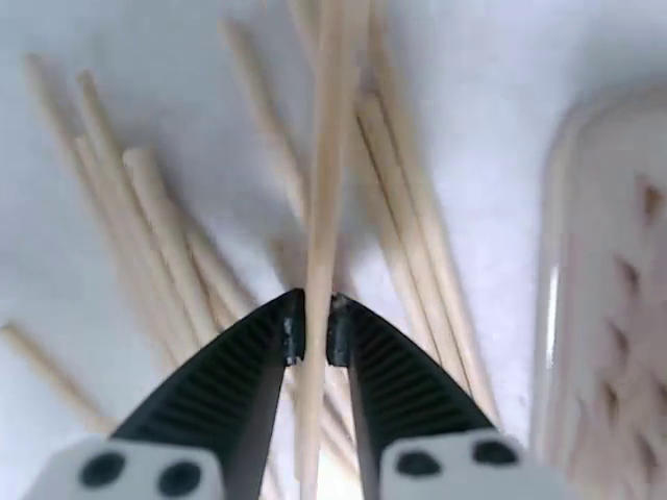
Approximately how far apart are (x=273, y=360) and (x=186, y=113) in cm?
6.5

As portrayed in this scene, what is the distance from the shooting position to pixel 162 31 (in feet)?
0.365

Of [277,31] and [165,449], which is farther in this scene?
[277,31]

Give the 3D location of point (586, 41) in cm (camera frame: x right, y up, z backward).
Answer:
(6.0, 4.7, -11.0)

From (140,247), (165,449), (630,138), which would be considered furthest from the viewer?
(140,247)

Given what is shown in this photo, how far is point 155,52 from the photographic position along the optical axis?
113mm

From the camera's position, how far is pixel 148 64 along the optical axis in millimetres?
114

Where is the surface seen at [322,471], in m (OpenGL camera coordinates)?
(-0.002, -0.078, -0.163)

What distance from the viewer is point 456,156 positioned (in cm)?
12.3

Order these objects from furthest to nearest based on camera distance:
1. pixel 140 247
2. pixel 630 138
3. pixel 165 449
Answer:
pixel 140 247 > pixel 630 138 > pixel 165 449

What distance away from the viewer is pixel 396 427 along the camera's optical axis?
3.44 inches

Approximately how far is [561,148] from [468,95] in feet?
0.093

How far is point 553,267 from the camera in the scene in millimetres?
135

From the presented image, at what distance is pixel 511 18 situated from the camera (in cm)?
10.8

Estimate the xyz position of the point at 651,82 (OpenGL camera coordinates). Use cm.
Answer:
(7.8, 3.9, -11.3)

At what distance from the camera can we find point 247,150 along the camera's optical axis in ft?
0.405

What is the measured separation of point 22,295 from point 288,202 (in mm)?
88

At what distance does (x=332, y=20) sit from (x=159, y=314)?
9.8 cm

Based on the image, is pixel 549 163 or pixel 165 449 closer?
pixel 165 449

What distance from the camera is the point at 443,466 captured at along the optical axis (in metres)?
0.074

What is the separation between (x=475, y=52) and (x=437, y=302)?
0.070 meters

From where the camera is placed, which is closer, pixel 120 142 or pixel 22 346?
pixel 120 142

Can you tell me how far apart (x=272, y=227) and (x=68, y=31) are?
2.66 inches
